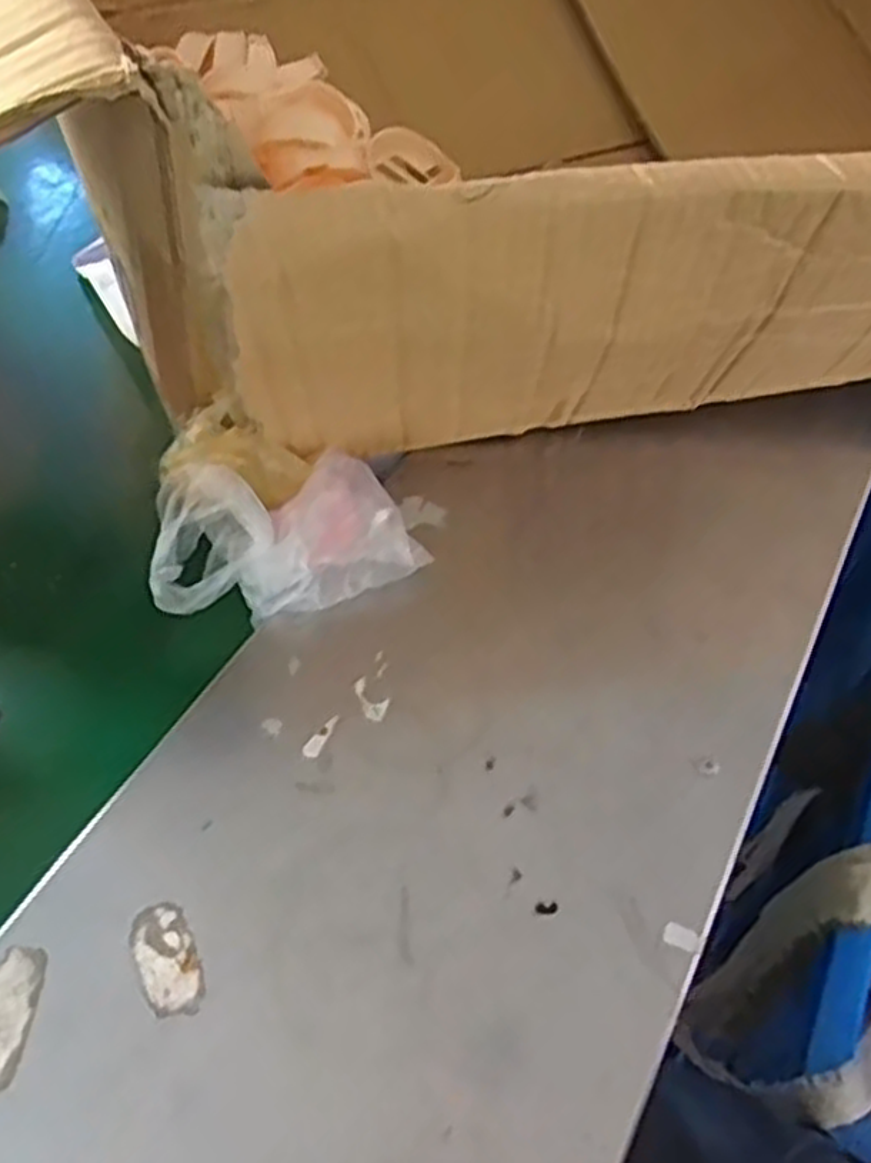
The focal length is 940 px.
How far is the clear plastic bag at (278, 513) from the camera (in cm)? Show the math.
Edges: (157, 513), (442, 513)
Real size ≈ 14.1 cm
Apparent size = 442 - 157 = 285 px
Depth = focal length * real size / apparent size = 940 * 14.1 / 285 = 46.5 cm
